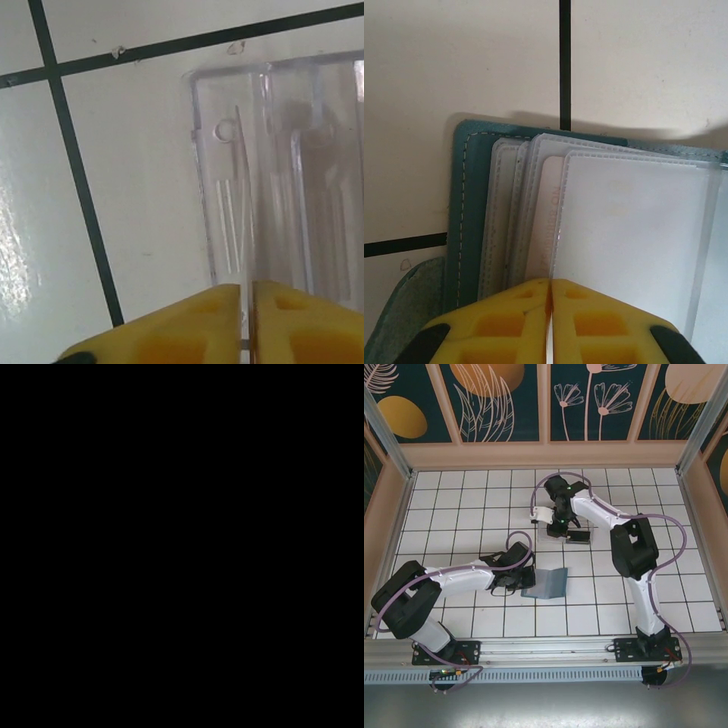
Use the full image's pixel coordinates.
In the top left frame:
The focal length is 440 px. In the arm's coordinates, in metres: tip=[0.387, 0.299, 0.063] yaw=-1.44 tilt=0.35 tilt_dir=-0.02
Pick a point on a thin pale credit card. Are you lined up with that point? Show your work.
Thin pale credit card: at (244, 193)
Spot straight below the gripper: (236, 232)
Gap right in the picture ≈ 0.003 m
Gap up in the picture ≈ 0.012 m
Picture right, in the arm's axes = (cos(yaw), sin(yaw)) = (cos(-1.44), sin(-1.44)) = (0.130, -0.991)
Picture up, in the arm's axes = (-sin(yaw), cos(yaw)) = (0.991, 0.130)
Move = gap right × picture right + gap up × picture up = 0.003 × (0.130, -0.991) + 0.012 × (0.991, 0.130) = (0.012, -0.001) m
Goal = tip + move = (0.387, 0.299) + (0.012, -0.001) = (0.399, 0.298) m
Length of the move = √(0.012² + (-0.001)²) = 0.012 m
Lined up (within 0.02 m)? 0.012 < 0.02, so yes
